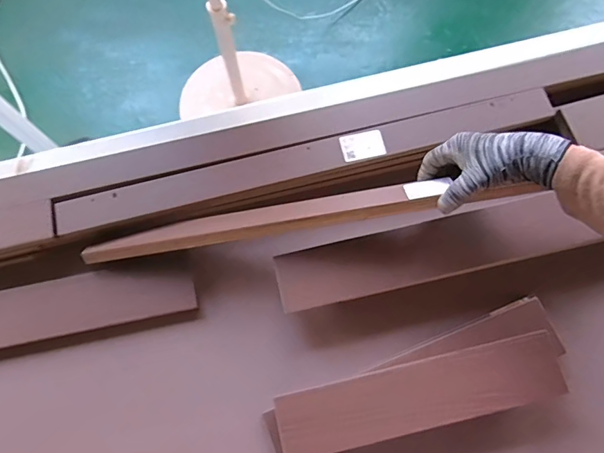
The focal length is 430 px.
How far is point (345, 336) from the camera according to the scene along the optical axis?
62.0 centimetres

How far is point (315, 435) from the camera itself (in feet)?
1.725

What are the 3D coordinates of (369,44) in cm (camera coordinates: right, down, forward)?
(26.2, -70.5, 166.4)

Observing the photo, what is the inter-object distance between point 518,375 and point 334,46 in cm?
140.8

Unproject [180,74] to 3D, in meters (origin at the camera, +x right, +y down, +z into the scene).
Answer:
(-0.447, -0.559, 1.569)

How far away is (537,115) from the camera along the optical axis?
662 mm

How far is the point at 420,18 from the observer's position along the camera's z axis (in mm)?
1753

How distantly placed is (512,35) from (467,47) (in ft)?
0.667

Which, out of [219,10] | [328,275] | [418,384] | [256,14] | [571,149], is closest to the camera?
[571,149]

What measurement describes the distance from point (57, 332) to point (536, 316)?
2.178 ft

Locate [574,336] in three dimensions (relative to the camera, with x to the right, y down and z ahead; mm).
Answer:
(376, 152, 597)

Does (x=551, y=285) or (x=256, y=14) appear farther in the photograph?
(x=256, y=14)

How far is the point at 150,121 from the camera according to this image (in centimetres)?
152.1

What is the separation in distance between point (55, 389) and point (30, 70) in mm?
1426

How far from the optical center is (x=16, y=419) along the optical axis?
23.07 inches

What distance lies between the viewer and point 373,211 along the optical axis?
1.826 feet

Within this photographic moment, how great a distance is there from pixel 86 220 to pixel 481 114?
0.605 meters

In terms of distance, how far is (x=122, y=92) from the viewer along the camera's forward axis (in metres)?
1.576

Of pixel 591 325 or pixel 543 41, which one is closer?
pixel 591 325

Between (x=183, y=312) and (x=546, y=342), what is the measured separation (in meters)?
0.492

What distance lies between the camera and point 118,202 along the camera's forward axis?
0.615 m

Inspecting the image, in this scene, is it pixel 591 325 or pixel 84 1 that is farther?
pixel 84 1

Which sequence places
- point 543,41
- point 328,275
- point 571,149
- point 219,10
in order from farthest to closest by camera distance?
1. point 219,10
2. point 543,41
3. point 328,275
4. point 571,149
